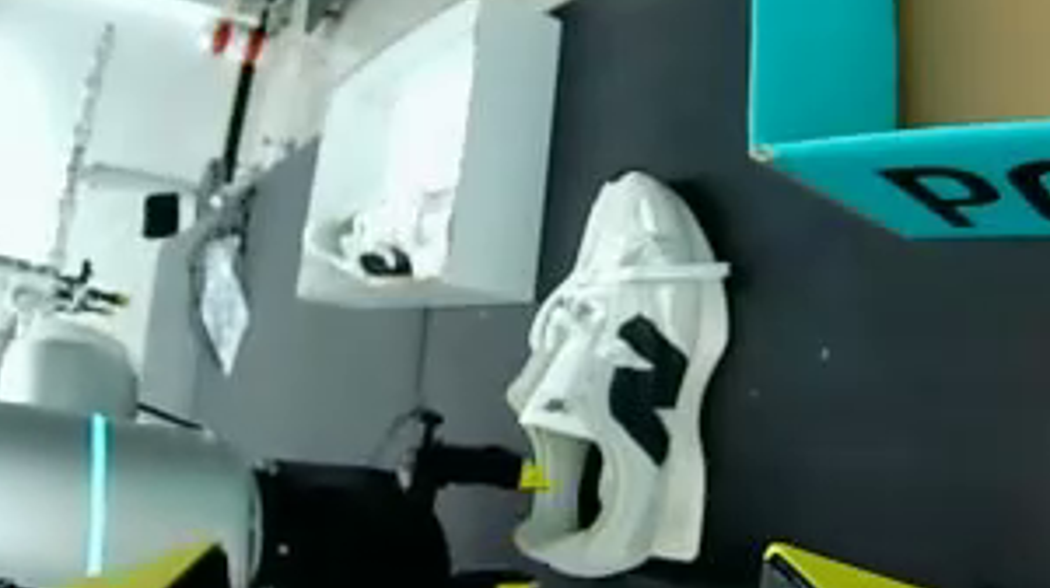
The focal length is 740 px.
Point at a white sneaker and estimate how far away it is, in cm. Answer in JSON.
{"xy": [628, 337], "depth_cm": 47.9}
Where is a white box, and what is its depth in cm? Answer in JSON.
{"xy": [404, 120], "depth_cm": 97.4}
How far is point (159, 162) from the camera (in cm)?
460.9
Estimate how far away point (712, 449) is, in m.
0.495
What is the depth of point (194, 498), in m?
0.307
